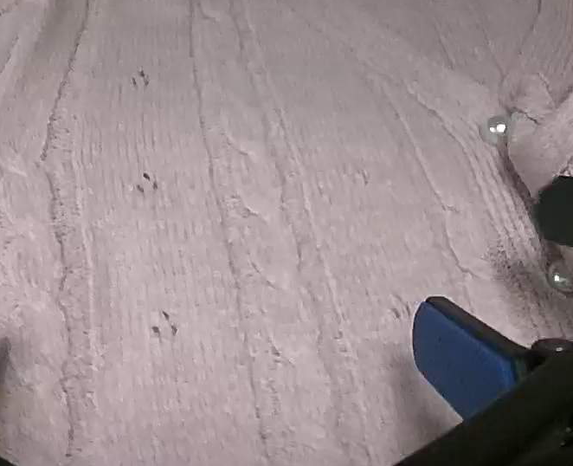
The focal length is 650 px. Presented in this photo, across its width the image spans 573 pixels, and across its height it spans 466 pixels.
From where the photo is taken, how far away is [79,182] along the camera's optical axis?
19.9 cm

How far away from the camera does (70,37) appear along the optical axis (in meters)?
0.237

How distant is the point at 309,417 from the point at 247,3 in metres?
0.182

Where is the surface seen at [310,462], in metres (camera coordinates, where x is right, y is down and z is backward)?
(0.007, 0.060, -0.161)

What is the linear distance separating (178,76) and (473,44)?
14.2 cm

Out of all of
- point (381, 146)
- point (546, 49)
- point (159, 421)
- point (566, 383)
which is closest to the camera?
point (566, 383)

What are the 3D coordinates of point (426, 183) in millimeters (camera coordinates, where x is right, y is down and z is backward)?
(50, -17, -226)

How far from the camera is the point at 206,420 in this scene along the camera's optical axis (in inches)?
6.43

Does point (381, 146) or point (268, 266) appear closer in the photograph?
point (268, 266)

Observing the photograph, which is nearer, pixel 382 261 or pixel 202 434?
pixel 202 434

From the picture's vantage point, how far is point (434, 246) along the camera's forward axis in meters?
0.211

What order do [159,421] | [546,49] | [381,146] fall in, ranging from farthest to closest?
[546,49] > [381,146] > [159,421]

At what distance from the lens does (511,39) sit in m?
0.298

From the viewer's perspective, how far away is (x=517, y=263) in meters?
0.213

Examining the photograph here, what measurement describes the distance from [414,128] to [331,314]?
90 millimetres

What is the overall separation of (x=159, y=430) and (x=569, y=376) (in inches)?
4.12

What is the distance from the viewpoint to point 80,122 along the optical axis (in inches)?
8.38

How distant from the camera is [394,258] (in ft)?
0.673

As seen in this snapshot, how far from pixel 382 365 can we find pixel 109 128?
0.119m

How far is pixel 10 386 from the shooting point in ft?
0.511

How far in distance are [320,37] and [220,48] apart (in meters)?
0.045

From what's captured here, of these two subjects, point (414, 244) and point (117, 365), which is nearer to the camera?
point (117, 365)

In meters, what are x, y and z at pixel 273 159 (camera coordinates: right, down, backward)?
(-0.004, -0.025, -0.220)
